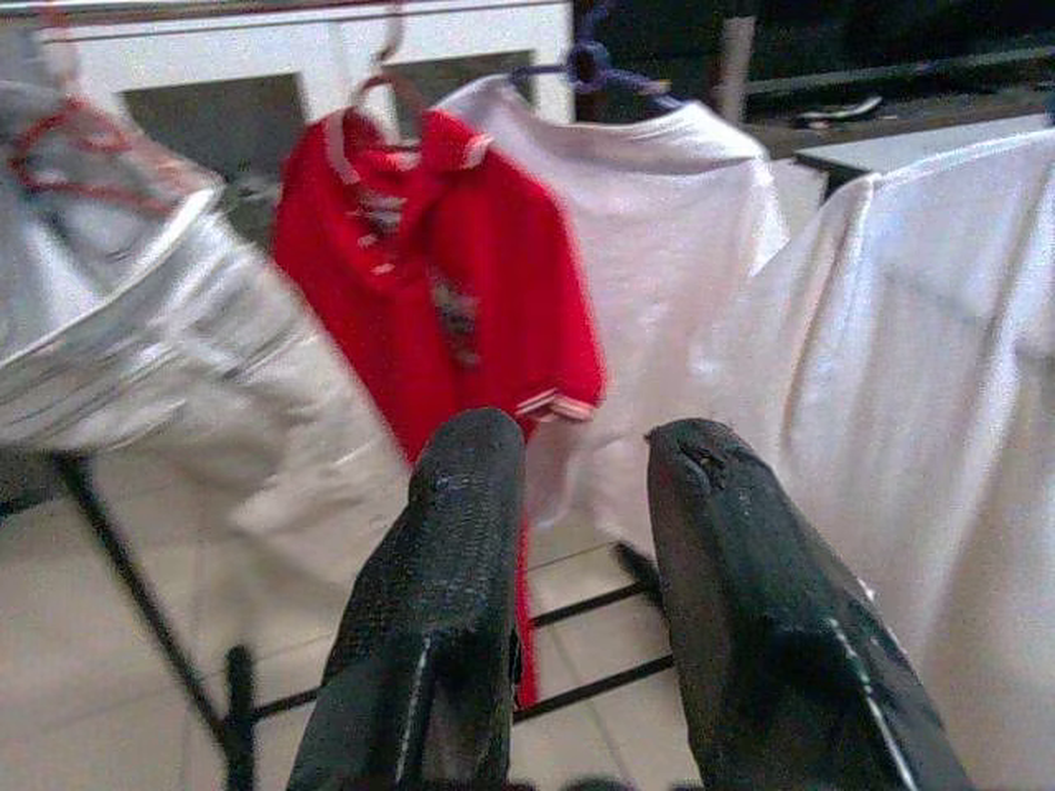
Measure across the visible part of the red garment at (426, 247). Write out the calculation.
Physical size ≈ 31.0 cm
Edge pixels: (336, 113), (540, 417)
Size in pixels = √((540 − 336)² + (417 − 113)²) = 366 px
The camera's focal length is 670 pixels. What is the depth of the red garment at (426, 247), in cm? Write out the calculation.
Distance from the camera = focal length × physical size ÷ size in pixels = 670 × 31.0 ÷ 366 = 56.7 cm
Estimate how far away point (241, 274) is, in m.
0.427
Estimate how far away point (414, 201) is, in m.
0.547
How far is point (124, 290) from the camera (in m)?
0.394
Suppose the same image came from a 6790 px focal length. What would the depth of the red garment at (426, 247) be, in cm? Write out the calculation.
Distance from the camera = focal length × physical size ÷ size in pixels = 6790 × 31.0 ÷ 366 = 575.1 cm
